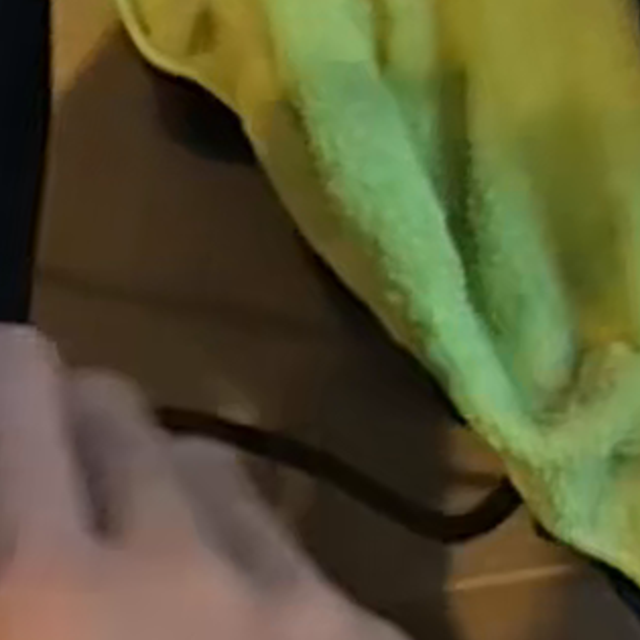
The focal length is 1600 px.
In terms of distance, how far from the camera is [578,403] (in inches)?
13.96

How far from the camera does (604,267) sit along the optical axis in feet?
1.18

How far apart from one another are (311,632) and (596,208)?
13.2cm

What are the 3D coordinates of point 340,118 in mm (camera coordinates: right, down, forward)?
(5, -46, 364)

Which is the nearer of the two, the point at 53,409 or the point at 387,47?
the point at 53,409

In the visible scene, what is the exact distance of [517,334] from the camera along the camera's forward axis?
1.219ft

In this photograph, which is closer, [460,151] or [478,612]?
[460,151]

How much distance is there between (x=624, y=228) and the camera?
35.6 centimetres

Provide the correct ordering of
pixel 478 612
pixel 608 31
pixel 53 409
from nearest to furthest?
pixel 53 409 → pixel 608 31 → pixel 478 612

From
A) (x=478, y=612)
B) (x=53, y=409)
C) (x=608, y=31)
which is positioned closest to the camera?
(x=53, y=409)

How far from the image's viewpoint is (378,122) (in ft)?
1.20

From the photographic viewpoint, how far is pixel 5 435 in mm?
264

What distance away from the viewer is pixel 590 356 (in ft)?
1.20

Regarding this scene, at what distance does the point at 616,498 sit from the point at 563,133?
0.09 meters

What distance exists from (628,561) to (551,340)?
58 millimetres

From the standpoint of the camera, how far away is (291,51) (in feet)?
1.20

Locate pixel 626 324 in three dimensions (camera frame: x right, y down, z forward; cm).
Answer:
(7.0, 0.1, 36.2)

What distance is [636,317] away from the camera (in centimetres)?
36.1

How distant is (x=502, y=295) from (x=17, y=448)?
145mm

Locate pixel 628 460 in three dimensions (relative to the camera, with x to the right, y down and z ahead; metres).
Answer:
(0.071, 0.032, 0.366)

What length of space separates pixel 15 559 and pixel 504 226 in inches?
6.19
